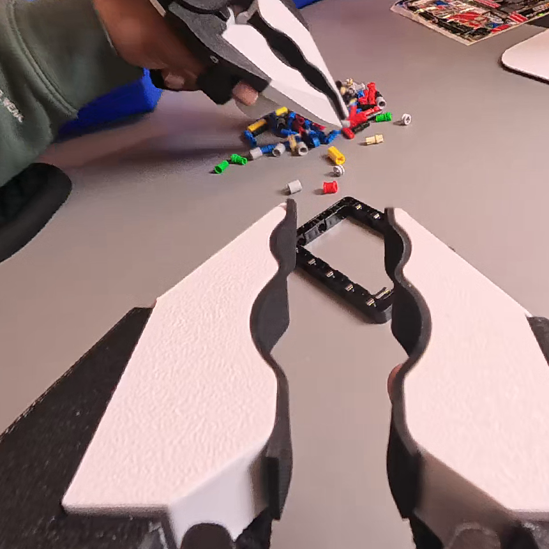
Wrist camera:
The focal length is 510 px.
the point at 258,99 z distance from camera	0.362 m
nearer to lens (the point at 177,304 / the point at 348,100)	the point at 177,304
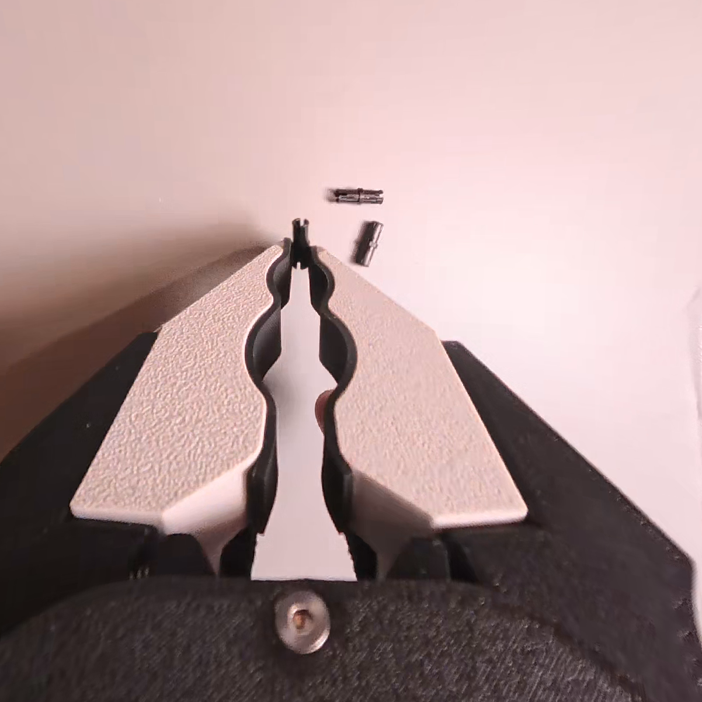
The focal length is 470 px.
the point at 187,358 z distance from camera	0.088 m
nearer to lens (the point at 689,333 / the point at 373,291)	the point at 373,291
